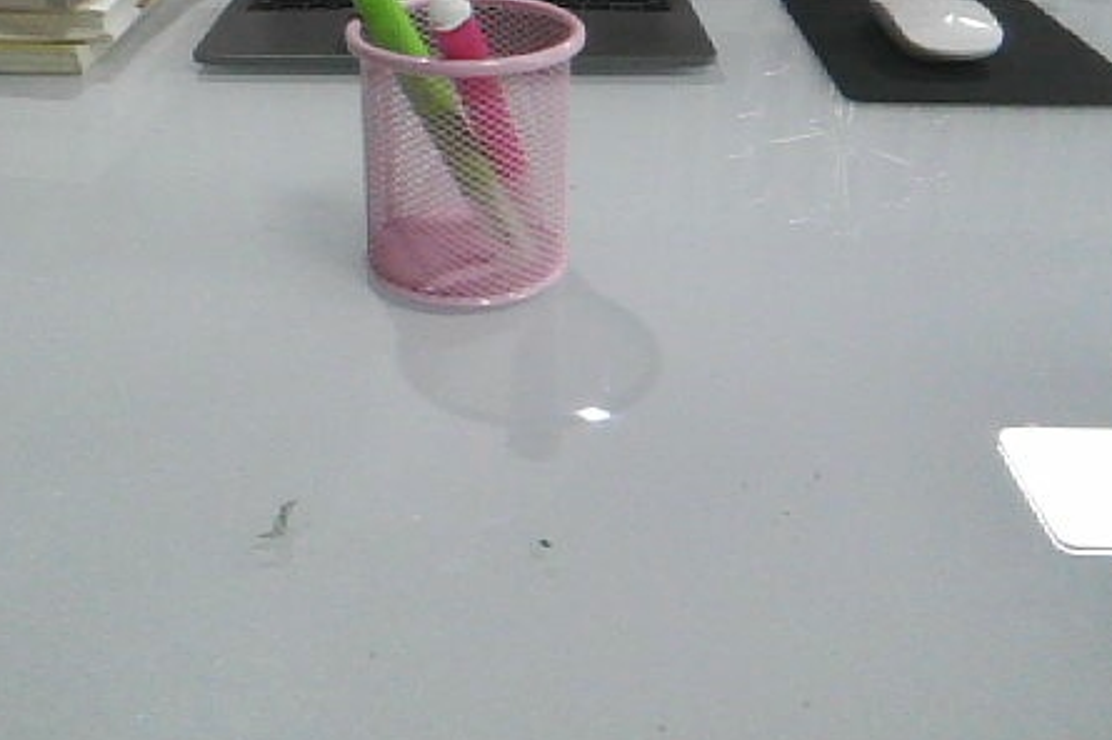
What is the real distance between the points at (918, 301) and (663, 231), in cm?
10.8
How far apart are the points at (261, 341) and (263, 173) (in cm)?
15.7
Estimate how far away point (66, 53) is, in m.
0.707
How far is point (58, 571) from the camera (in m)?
0.341
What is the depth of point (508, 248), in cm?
45.6
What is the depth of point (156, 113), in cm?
66.2
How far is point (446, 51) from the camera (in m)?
0.419
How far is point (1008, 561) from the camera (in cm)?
34.1
